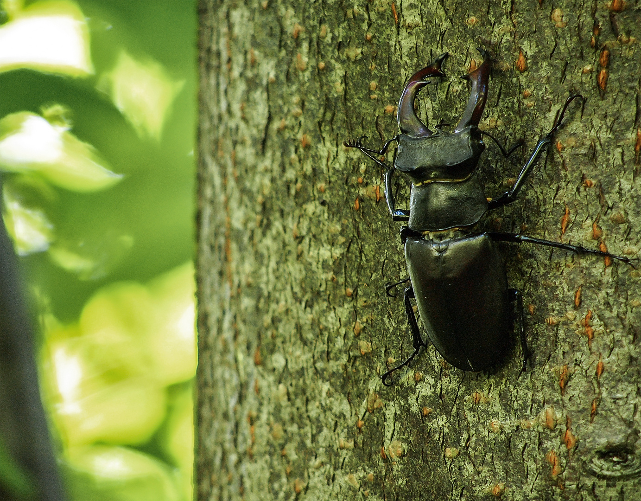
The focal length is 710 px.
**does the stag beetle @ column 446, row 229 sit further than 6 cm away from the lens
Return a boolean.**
true

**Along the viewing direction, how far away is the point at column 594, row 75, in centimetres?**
13.6

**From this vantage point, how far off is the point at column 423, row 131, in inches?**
5.9

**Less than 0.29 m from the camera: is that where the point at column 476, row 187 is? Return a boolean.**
true

